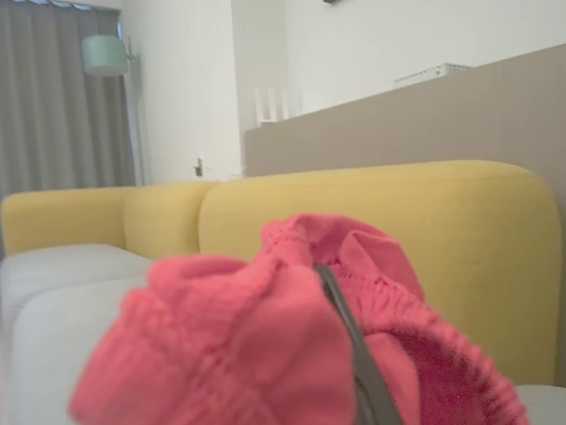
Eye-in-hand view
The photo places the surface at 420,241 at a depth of 71.1 cm.
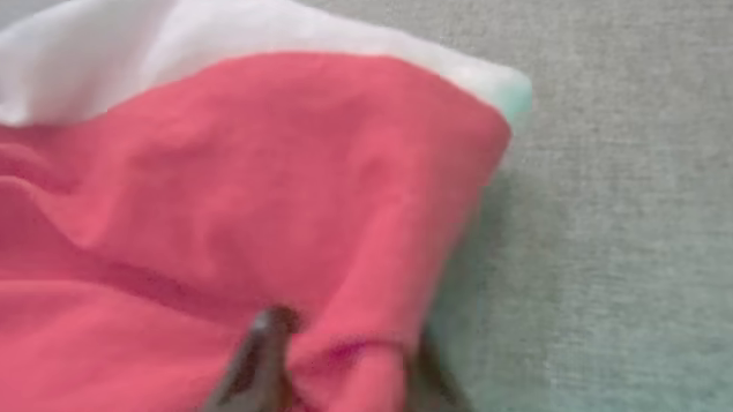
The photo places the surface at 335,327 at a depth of 8.0 cm.
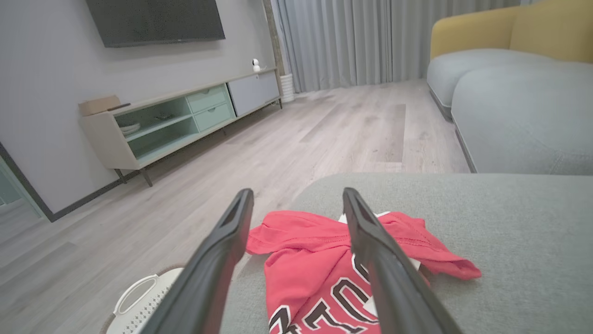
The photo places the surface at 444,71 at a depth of 158.1 cm.
